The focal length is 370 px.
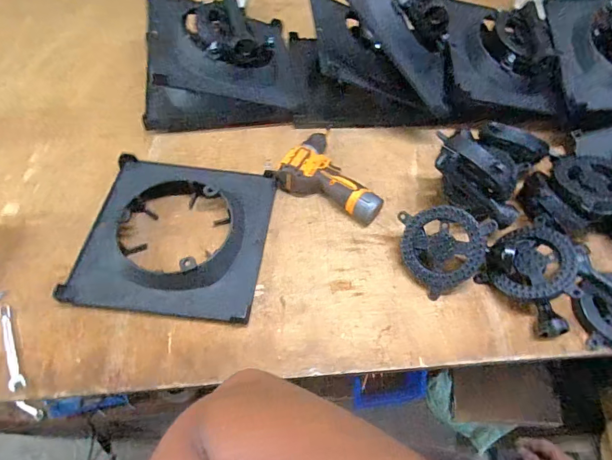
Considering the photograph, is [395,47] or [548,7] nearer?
[395,47]

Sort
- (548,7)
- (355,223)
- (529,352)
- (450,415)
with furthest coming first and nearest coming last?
(450,415) → (548,7) → (355,223) → (529,352)

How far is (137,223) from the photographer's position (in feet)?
2.197

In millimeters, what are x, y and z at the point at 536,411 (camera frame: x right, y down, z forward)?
(701, 552, 1047)

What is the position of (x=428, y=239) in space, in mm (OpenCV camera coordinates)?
(211, 18, 622)

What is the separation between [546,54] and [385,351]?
0.650m

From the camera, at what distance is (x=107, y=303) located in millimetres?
608

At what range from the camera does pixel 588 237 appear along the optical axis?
2.245ft

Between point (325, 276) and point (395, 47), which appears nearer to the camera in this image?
point (325, 276)

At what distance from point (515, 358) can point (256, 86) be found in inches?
26.22

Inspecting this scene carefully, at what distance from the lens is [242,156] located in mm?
800

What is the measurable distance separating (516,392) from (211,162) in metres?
1.097

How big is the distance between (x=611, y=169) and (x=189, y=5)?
0.863 metres

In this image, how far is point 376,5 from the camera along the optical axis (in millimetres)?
673

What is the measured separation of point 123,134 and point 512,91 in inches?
31.30

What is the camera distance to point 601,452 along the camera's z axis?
1.063 metres

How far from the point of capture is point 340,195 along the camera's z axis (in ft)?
2.267

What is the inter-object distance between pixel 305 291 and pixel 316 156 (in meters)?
0.267

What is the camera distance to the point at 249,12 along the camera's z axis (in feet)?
3.355

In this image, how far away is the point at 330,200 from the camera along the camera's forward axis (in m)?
0.728

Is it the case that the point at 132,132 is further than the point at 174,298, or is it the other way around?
the point at 132,132

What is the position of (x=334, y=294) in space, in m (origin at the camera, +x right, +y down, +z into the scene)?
(0.050, 0.110, 0.625)

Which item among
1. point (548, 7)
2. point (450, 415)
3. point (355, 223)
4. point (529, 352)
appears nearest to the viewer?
point (529, 352)
